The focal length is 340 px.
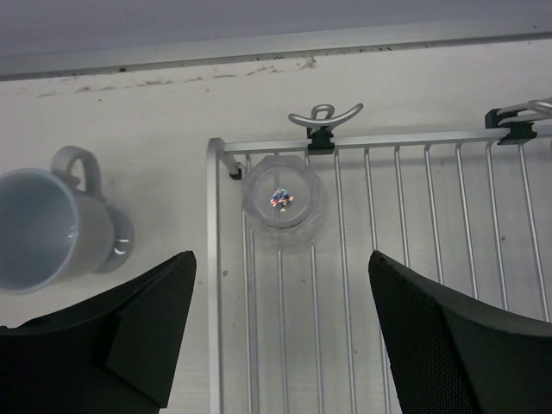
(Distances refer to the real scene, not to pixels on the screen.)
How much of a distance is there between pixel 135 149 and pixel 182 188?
0.063 metres

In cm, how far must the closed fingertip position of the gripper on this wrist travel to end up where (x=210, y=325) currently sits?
9.0

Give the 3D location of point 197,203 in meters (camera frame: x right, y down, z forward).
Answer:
(-0.081, -0.008, 0.321)

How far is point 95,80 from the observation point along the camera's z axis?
34.7 centimetres

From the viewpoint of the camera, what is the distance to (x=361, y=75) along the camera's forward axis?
327 mm

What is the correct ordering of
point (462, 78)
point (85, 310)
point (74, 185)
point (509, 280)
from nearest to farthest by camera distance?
point (85, 310), point (74, 185), point (509, 280), point (462, 78)

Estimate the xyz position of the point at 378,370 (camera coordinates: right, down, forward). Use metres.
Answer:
(0.081, 0.135, 0.288)

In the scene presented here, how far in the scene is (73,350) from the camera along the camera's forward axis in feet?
0.209

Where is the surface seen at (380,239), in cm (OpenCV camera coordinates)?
(8.7, 2.4, 30.3)

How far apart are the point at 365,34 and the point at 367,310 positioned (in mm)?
274

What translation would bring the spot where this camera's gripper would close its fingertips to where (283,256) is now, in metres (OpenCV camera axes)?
(0.002, 0.022, 0.159)

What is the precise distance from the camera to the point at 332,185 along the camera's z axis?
0.313 meters

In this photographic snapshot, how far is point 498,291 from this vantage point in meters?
0.290

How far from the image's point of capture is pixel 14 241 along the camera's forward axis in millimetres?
252

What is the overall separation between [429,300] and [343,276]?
215 millimetres

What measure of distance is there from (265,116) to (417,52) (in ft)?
0.528

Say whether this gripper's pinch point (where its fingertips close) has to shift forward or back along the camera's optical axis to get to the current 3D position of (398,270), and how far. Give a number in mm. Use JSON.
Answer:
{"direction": "back", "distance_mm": 34}

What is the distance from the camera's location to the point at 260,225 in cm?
20.0

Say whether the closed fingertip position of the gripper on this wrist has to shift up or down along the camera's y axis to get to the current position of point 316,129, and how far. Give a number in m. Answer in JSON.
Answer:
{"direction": "up", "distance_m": 0.077}

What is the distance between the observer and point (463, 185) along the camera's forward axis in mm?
301

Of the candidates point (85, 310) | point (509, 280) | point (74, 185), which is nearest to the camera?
point (85, 310)

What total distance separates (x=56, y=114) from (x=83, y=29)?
0.089 meters

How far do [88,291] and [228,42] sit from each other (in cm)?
28.4

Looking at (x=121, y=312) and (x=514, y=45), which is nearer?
(x=121, y=312)

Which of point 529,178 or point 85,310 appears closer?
point 85,310

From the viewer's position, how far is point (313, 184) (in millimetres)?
199
